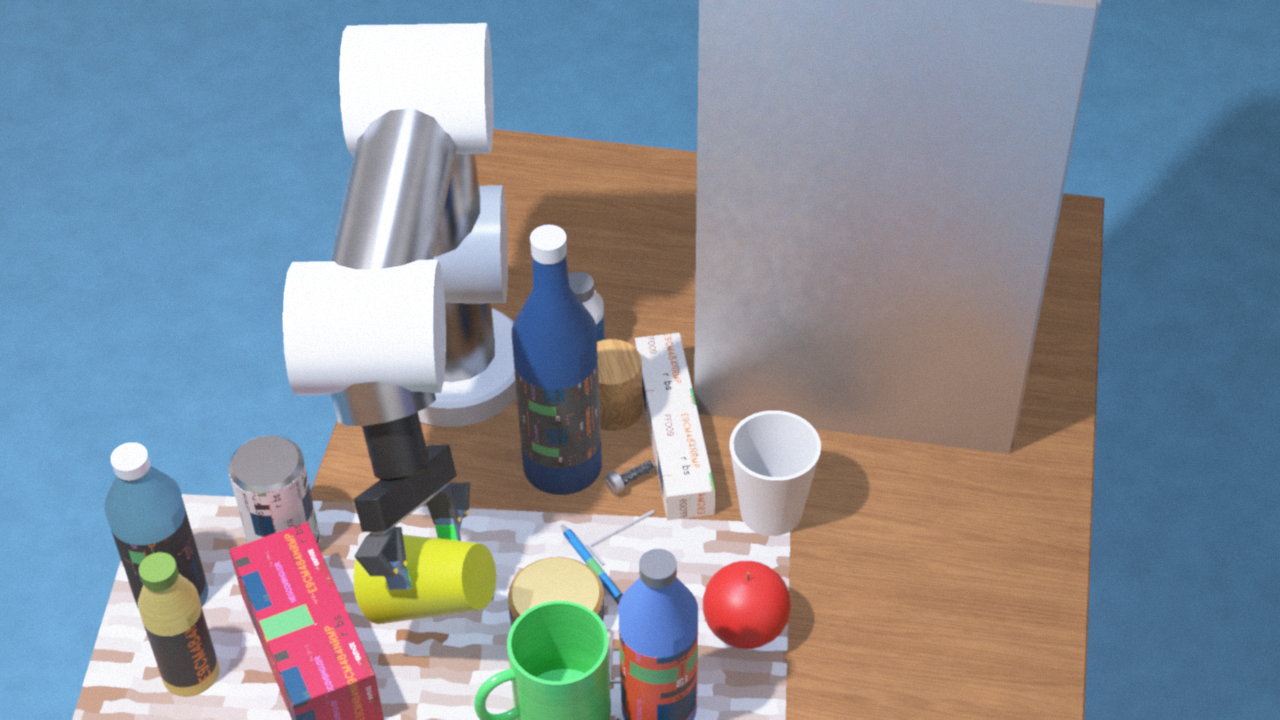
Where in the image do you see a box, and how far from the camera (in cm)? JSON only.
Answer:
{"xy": [305, 628], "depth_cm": 170.2}

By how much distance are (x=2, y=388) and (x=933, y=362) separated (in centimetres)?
167.5

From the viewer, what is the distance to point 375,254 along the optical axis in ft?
5.291

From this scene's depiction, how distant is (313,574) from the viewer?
174.1cm

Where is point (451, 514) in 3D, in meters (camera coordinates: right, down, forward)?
(-0.162, 0.133, 1.717)

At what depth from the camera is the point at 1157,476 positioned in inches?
112.11

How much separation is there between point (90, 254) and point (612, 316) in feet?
4.654

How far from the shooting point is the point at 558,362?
69.00 inches

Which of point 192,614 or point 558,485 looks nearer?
point 192,614

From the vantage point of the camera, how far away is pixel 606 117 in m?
3.388

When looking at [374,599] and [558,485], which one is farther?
[558,485]

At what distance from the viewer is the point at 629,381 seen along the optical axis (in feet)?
6.226

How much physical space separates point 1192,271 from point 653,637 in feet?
5.850

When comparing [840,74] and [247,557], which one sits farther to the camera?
[247,557]

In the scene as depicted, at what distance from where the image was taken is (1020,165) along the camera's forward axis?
165.2 centimetres

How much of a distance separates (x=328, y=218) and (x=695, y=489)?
1.531 metres

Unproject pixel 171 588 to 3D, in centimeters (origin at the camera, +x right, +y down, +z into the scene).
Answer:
(-38.7, 18.9, 165.1)

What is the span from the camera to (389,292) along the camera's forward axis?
159.0cm
